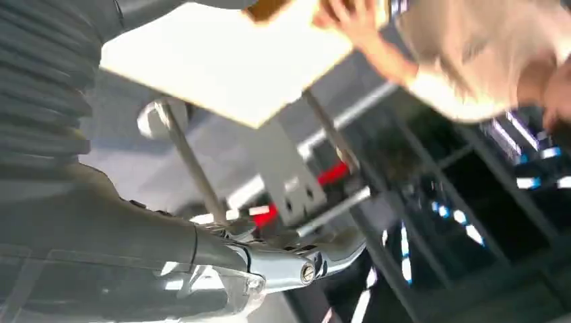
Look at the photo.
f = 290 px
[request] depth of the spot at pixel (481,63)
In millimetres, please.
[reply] I'd estimate 800 millimetres.
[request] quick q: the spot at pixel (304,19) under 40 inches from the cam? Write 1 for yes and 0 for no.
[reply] 1
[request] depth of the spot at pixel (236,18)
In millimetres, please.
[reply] 435 millimetres, roughly.
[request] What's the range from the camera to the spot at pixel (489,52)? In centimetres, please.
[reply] Maybe 78.9 centimetres.
